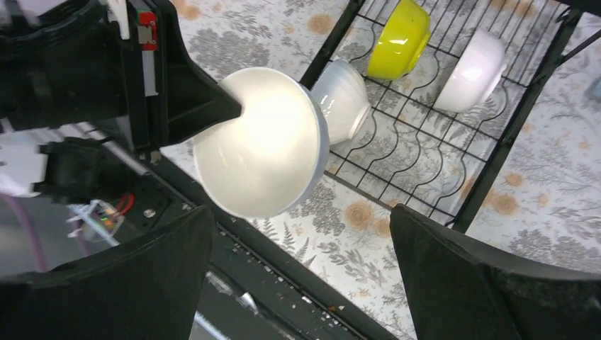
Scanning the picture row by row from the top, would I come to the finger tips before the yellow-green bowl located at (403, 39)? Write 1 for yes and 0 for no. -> 0
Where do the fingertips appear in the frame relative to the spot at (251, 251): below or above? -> above
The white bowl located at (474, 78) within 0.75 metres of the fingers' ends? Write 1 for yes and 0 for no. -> 1
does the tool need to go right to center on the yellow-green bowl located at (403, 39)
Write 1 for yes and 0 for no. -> 1
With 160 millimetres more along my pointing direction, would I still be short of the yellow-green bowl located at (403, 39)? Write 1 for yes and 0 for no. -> 1
